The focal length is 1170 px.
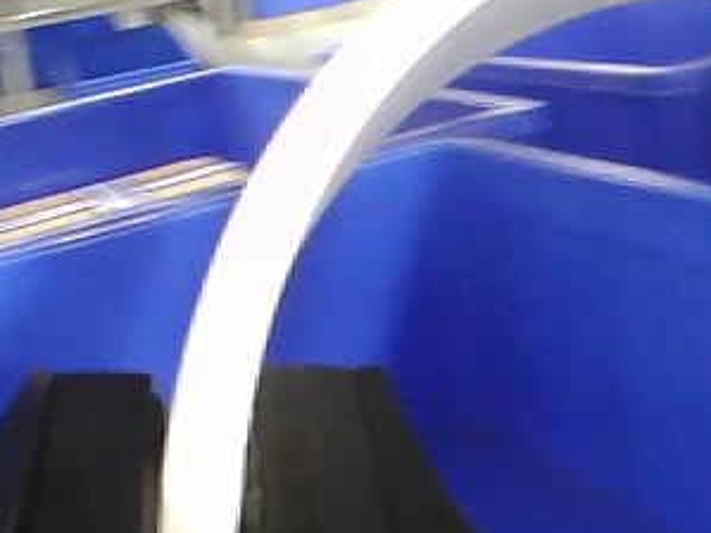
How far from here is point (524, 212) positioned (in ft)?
1.914

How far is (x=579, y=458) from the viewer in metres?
0.594

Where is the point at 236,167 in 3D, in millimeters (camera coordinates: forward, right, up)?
(991, -98, 82)

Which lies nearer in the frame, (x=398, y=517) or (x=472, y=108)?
(x=398, y=517)

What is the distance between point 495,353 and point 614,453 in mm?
87

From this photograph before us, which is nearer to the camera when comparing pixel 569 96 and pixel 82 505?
pixel 82 505

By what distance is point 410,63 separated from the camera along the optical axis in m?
0.110

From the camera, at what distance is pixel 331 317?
0.635 meters

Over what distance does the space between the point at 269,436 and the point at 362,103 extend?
3.1 cm

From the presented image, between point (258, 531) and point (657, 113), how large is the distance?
671 millimetres

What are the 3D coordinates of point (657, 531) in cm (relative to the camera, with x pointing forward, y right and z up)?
(54.8, 12.6, -11.0)

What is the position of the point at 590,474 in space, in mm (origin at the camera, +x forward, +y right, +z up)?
(589, 107, -94)

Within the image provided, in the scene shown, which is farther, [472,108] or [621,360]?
[472,108]

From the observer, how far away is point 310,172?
0.107 meters

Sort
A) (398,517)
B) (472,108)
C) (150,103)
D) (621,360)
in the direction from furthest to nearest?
(150,103) > (472,108) > (621,360) > (398,517)

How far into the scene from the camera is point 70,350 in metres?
0.561

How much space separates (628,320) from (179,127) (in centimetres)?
57.9

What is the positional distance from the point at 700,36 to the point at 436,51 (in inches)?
41.76

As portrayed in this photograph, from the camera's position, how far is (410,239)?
64.2 centimetres

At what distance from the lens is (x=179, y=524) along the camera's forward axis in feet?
0.326

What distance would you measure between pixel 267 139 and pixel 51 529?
2.987 feet

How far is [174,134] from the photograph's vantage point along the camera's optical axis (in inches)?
40.37

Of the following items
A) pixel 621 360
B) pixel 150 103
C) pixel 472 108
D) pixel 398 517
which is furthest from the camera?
pixel 150 103
